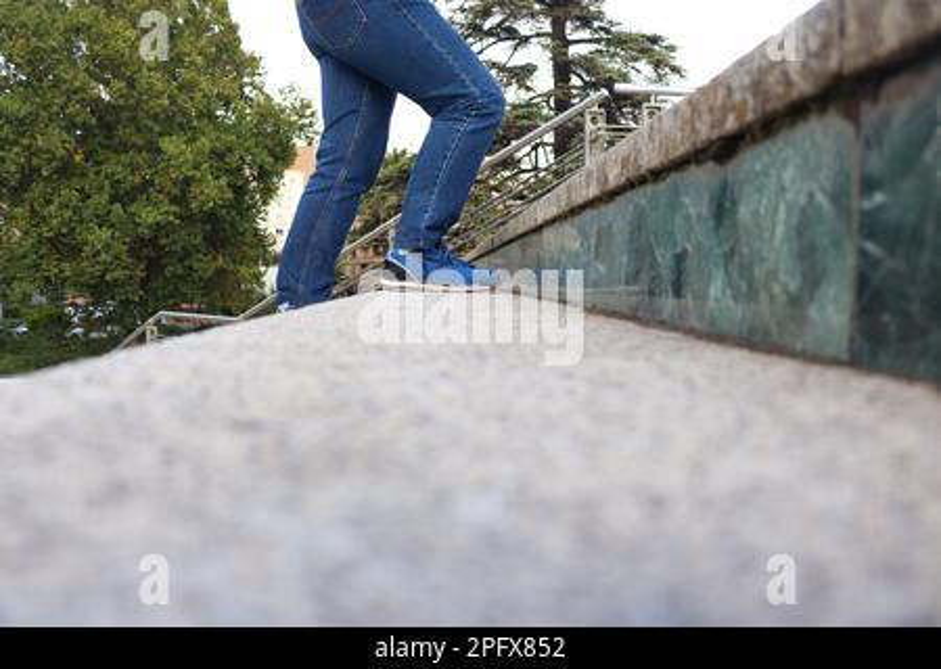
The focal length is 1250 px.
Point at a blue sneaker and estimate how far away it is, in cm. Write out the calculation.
Pixel: (435, 272)
Endpoints: (385, 266), (496, 279)
Apparent span = √((496 - 385)² + (279 - 266)²) = 112 px
Actual span ≈ 23.9 cm
Distance from the camera = focal length · actual span / apparent span = 1250 · 23.9 / 112 = 266.7 cm
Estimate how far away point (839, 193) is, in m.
1.607
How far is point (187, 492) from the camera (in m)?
1.366
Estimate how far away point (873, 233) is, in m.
1.557
